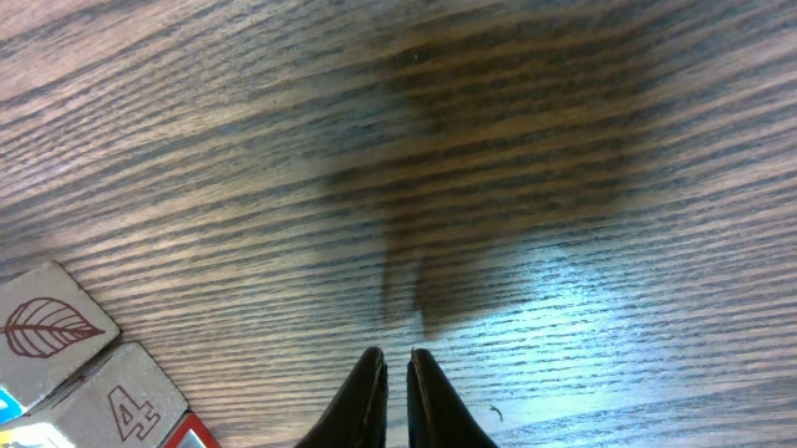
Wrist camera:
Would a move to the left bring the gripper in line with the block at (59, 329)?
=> yes
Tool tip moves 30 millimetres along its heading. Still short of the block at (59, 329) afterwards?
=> no
